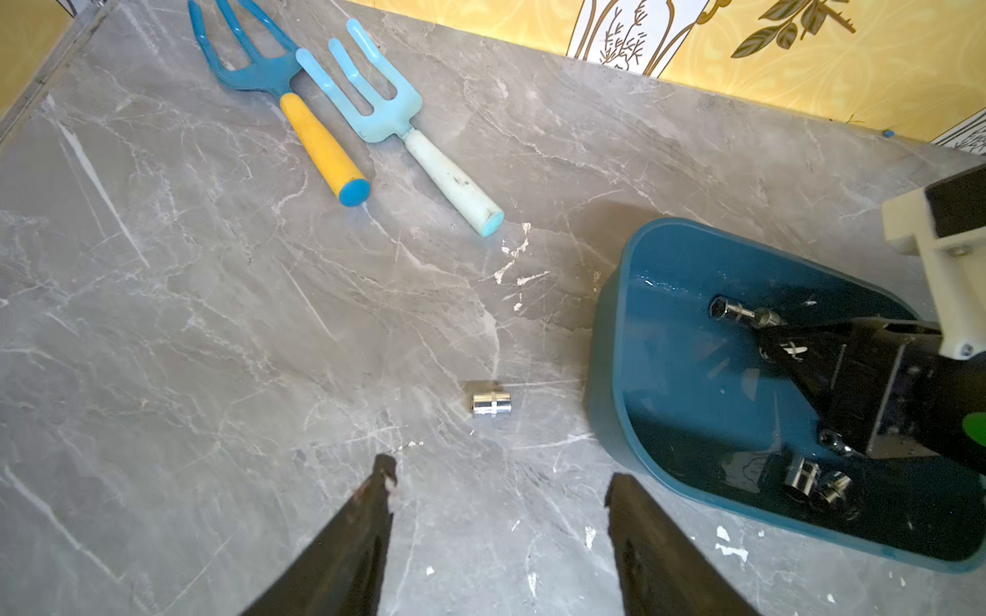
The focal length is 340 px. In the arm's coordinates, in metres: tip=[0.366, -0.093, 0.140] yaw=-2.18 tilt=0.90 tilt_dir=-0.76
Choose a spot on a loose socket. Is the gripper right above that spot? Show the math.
Loose socket: pixel (491, 405)
Going straight down, the gripper lands at: (454, 476)
Error right in the image: about 0.021 m
Error up in the image: about 0.039 m
Image right, in the arm's axes = (cos(yaw), sin(yaw)) = (cos(-2.18), sin(-2.18)) = (-0.572, -0.820)
Image up, in the arm's axes = (-sin(yaw), cos(yaw)) = (0.820, -0.572)
Move = error right * image right + error up * image up = 0.021 * (-0.572, -0.820) + 0.039 * (0.820, -0.572) = (0.020, -0.040) m
New position = tip + move = (0.366, -0.093) + (0.020, -0.040) = (0.386, -0.133) m
Distance to move = sqrt(0.020^2 + (-0.040)^2) = 0.045 m
Lined up (within 0.02 m)? 0.045 >= 0.02, so no
